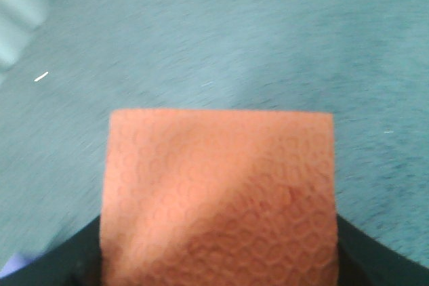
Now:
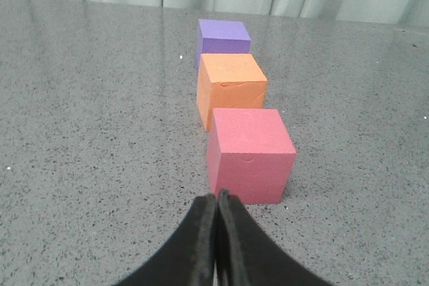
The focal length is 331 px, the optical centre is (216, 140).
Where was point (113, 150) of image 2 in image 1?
out of view
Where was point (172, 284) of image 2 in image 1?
on the gripper
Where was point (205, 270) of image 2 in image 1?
on the gripper
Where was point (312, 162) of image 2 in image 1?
out of view
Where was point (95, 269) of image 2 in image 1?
out of view
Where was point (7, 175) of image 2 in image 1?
out of view
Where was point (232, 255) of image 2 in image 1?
on the gripper
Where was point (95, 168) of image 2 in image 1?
out of view
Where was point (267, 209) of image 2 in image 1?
out of view
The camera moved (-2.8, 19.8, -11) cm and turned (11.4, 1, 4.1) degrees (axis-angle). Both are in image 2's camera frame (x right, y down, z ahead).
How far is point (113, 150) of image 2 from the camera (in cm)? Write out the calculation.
Same point in image 1: out of view, so can't triangulate
Estimated depth ≈ 32.1 cm
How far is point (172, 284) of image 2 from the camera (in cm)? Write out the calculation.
Same point in image 1: it moves with the camera, so can't triangulate
Estimated depth ≈ 6.5 cm
